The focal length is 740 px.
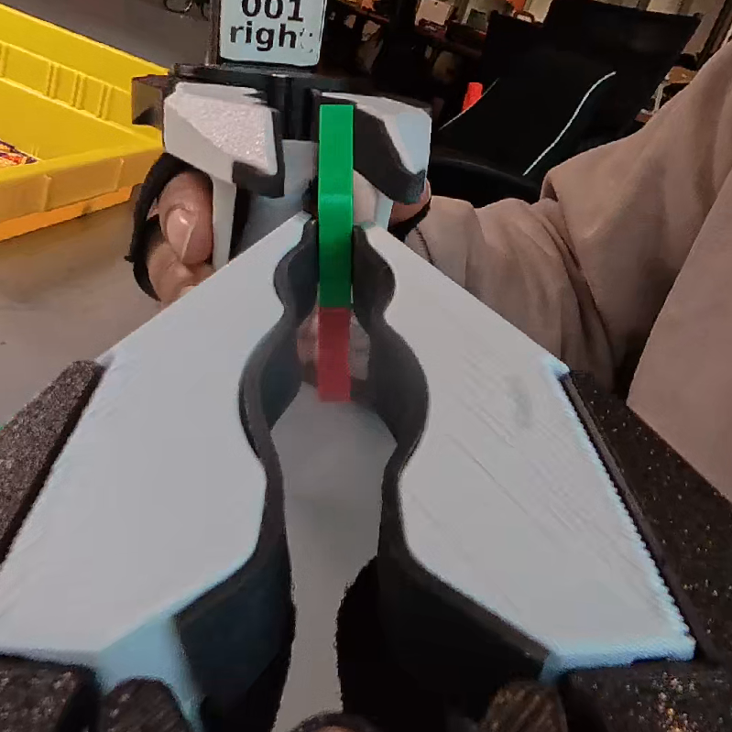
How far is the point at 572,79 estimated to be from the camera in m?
1.356

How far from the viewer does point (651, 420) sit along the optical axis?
1.157 ft

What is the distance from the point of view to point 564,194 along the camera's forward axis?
0.455m

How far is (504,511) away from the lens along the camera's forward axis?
0.259 feet

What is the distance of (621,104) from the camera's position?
1.311 meters

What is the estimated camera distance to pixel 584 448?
0.285 feet

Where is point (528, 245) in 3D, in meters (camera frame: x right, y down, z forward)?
(0.095, -0.074, 0.436)

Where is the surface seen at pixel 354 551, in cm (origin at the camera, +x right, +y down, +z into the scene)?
(-0.6, 7.3, 30.6)

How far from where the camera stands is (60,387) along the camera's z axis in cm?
9.2

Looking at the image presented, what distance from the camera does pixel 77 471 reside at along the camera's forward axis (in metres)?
0.081

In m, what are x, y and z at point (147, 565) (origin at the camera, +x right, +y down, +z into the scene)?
(-0.021, 0.019, 0.072)

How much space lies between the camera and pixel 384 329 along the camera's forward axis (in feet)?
0.347
